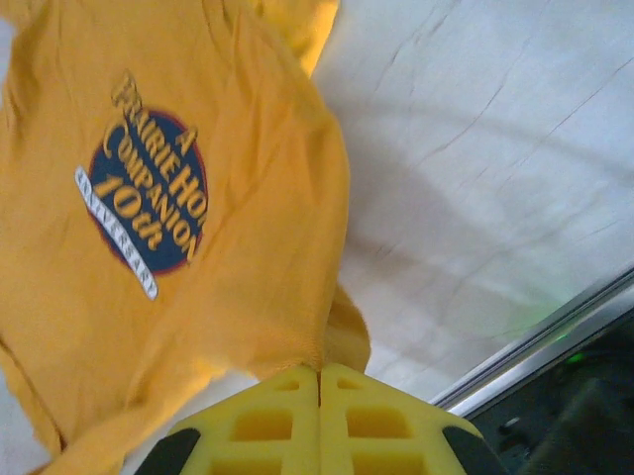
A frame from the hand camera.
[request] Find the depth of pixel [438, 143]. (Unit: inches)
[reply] 9.7 inches.
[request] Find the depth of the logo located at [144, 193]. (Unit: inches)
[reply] 14.5 inches.
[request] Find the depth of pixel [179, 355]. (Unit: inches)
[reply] 13.0 inches.
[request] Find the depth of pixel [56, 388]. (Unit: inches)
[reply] 18.8 inches.
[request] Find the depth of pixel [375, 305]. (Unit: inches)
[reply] 10.9 inches.
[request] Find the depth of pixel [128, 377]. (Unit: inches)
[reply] 16.1 inches.
